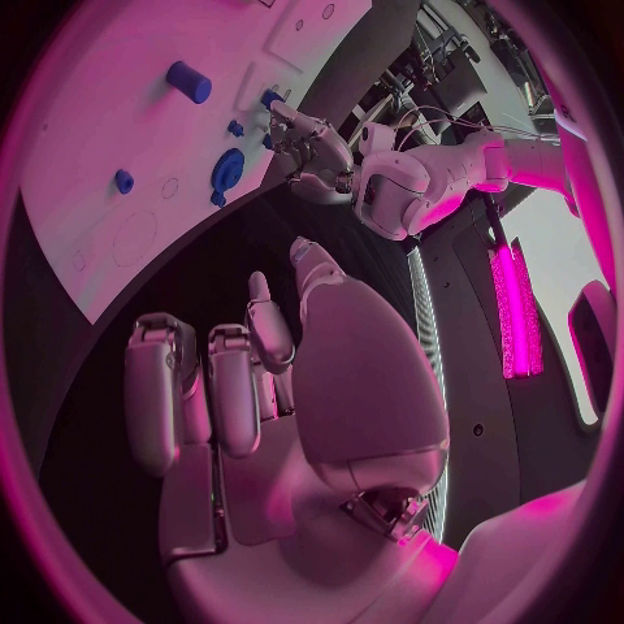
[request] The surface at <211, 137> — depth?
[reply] Approx. 14.9 cm
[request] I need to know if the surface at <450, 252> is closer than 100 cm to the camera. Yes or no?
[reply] No
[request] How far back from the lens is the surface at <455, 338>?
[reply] Approx. 119.3 cm
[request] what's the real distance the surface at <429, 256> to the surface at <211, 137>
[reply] Approx. 263.7 cm
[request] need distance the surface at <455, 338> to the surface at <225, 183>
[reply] Approx. 174.2 cm
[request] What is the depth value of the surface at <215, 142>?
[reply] Approx. 16.1 cm
